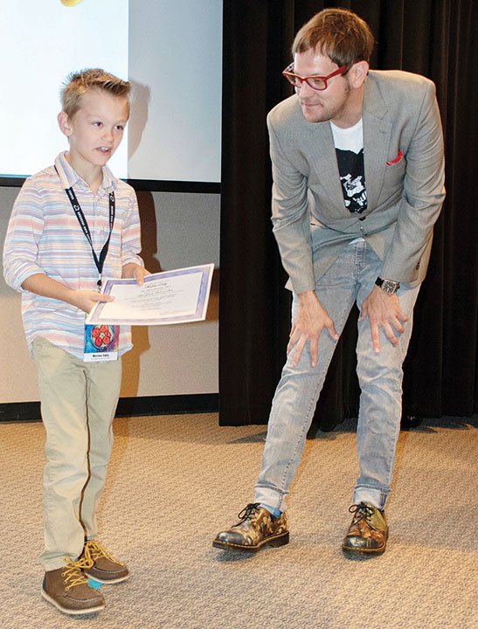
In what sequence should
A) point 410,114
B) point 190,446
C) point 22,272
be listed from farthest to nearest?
point 190,446
point 410,114
point 22,272

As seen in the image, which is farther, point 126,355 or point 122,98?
point 126,355

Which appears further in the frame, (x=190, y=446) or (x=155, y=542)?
(x=190, y=446)

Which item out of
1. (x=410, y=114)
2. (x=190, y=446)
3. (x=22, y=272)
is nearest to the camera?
(x=22, y=272)

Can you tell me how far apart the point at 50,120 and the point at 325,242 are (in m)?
1.63

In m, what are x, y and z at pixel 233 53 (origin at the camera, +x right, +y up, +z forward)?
(-0.02, 1.11, 3.38)

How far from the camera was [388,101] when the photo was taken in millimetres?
2016

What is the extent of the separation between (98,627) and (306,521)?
84 cm

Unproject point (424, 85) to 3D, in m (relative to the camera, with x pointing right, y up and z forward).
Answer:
(0.48, 0.59, 2.04)

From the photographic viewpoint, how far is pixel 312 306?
7.03 feet

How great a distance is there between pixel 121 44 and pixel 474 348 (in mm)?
2142

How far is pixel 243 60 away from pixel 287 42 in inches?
7.8

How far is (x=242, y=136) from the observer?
3434 millimetres

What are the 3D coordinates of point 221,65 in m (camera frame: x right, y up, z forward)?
(-0.08, 1.13, 3.61)

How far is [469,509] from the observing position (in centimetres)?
252

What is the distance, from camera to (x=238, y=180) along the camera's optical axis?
135 inches

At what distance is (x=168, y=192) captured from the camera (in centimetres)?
370

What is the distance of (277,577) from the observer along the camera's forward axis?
196 centimetres

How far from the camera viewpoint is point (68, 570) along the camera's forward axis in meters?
1.77

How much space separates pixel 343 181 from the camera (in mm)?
2092

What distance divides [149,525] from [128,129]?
188 cm

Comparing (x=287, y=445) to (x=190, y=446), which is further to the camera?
(x=190, y=446)

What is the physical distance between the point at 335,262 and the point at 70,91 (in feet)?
2.79
